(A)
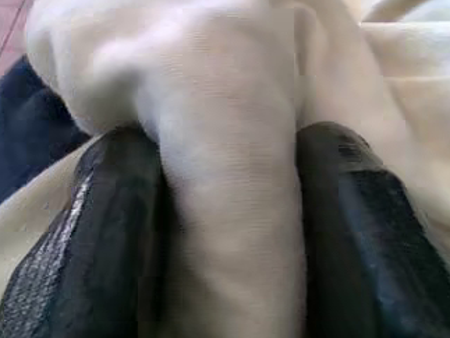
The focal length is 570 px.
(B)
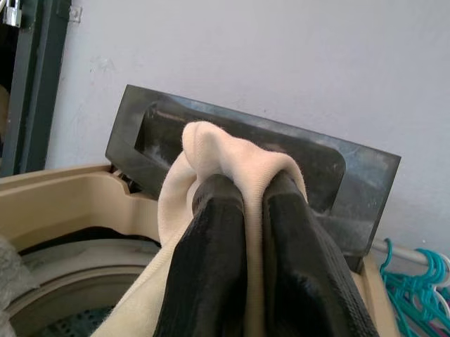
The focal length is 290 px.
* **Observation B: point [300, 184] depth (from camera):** 8.7 centimeters.
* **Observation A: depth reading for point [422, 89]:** 11.0 centimeters.
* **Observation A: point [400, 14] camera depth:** 13.7 centimeters.
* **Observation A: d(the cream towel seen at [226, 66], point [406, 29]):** 6.0 centimeters.
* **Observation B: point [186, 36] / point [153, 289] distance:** 64.4 centimeters.
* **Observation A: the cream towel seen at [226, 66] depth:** 7.8 centimeters.
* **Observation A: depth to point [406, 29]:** 12.2 centimeters.
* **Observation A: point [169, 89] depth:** 7.7 centimeters.
